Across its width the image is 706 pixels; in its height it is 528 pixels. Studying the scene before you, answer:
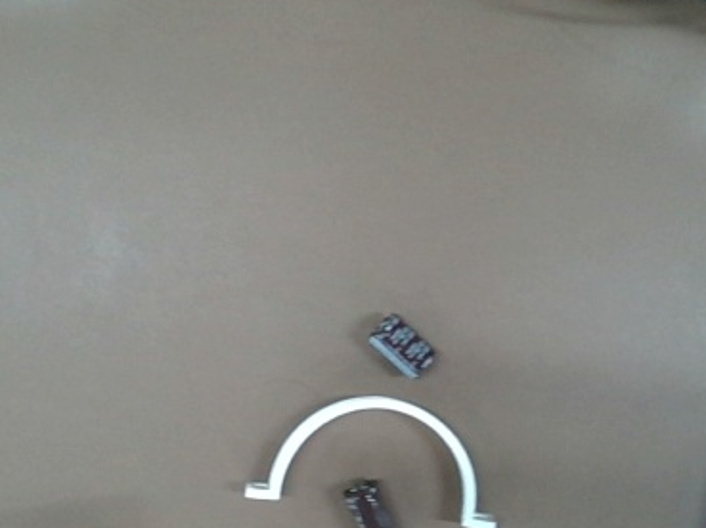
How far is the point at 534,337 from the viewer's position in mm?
606

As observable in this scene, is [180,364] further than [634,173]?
No

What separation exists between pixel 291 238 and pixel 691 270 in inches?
12.95

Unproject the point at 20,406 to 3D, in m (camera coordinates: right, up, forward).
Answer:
(-0.264, -0.113, 0.569)

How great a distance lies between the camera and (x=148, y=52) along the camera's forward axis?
59.5cm

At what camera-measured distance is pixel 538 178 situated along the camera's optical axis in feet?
2.015

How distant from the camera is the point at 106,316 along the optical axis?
579mm

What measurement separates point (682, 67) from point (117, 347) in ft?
1.667

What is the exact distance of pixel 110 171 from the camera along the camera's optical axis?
1.925 ft

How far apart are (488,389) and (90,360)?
0.320 metres

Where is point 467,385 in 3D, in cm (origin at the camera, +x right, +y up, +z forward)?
(9.3, -9.9, 59.9)

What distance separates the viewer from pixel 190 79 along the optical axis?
0.597m

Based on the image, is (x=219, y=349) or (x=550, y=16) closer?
(x=219, y=349)

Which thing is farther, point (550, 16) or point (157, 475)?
point (550, 16)

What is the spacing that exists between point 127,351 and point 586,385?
37.3 cm

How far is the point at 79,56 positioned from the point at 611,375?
49.6cm

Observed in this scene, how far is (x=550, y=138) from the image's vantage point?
0.617m

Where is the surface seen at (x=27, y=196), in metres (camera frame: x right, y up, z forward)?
(-0.255, 0.053, 0.580)

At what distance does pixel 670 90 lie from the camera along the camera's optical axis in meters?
0.627

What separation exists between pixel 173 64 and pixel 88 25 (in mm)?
71

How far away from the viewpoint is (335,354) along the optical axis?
0.592m
